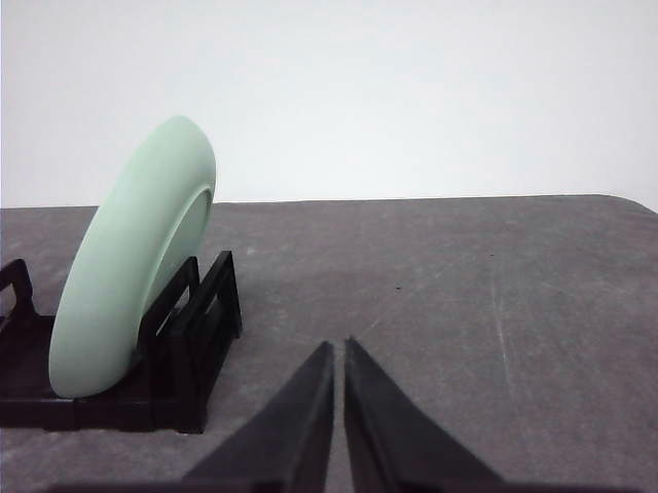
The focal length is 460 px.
Which is closer to where the photo was taken from, the surface at x=140, y=189 or the surface at x=68, y=168? Tell me briefly. The surface at x=140, y=189.
How far does the camera sit from the surface at x=151, y=77? Answer in a sentence. It's roughly 673mm from the lens.
How far is the surface at x=57, y=379 from me, looking through this camera? Tell me briefly. Around 252mm.
How far into the scene is the surface at x=39, y=229, counting from the camera? Tell me briefly. 651mm or so.
I'd like the distance from the camera to the surface at x=365, y=226. Tell me briefly. Looks like 629mm.
Could you estimate how far the surface at x=44, y=25 is from the camera? Answer in a sentence. It's about 646mm away.
